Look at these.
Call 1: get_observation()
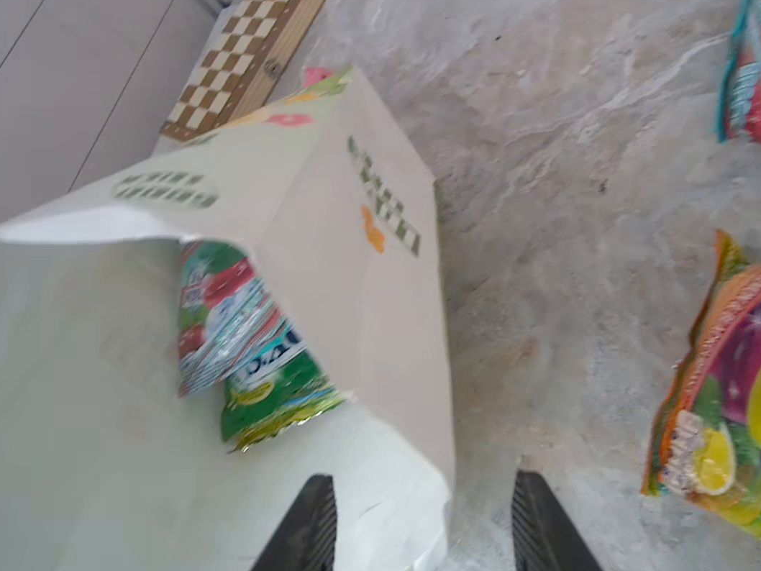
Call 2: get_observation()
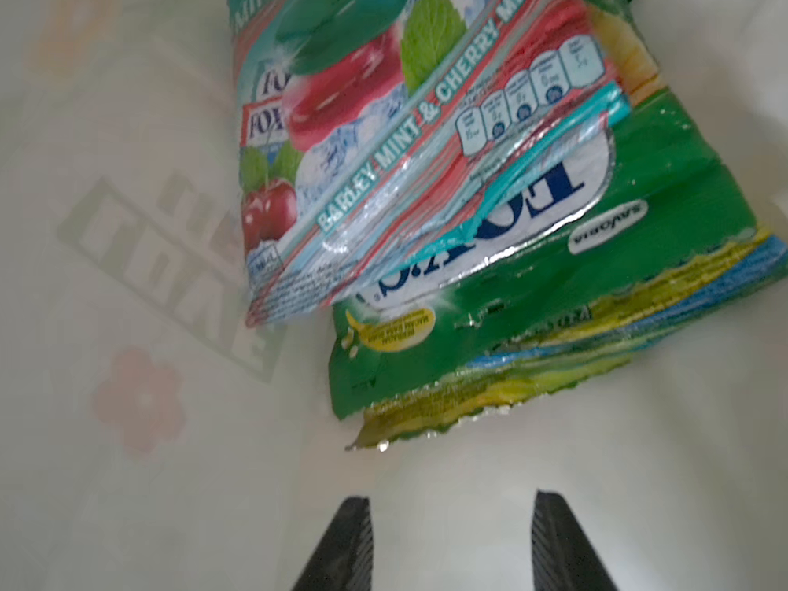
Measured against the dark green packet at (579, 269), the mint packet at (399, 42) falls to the left in the image.
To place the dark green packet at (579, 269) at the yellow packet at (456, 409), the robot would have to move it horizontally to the left in the image.
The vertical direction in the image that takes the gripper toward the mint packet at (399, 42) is up.
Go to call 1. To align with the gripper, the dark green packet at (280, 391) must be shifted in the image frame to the right.
